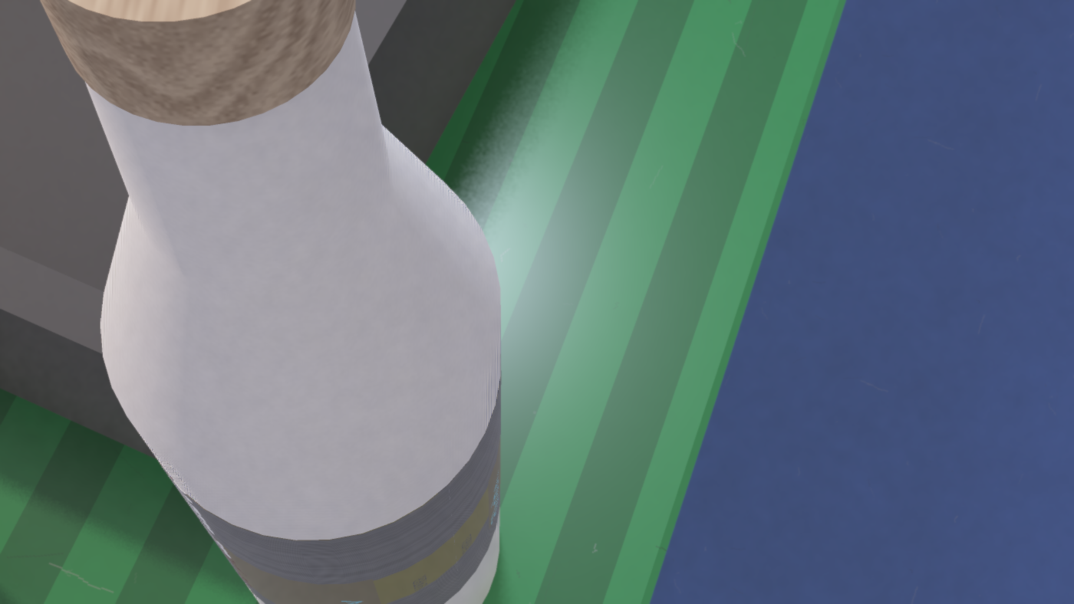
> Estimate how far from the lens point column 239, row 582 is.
33.3 cm
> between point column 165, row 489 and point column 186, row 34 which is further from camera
point column 165, row 489
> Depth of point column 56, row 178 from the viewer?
37.3 cm
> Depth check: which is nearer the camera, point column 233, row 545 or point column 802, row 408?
point column 233, row 545
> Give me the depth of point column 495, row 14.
38.9 cm
